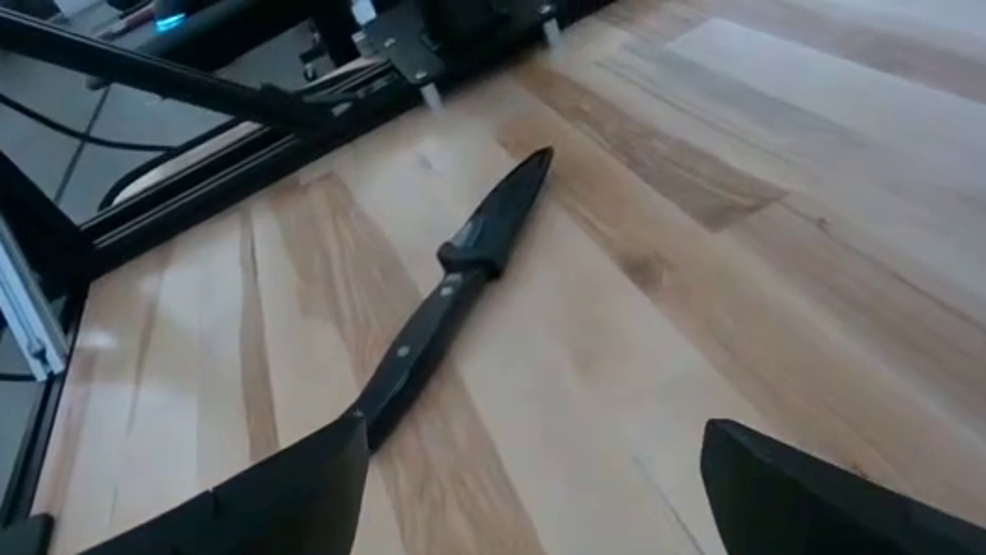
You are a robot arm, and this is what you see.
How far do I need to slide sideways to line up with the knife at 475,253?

1.3cm to the left to line up with the knife at 475,253.

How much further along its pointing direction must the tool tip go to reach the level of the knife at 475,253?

19.6cm from the fingertips.

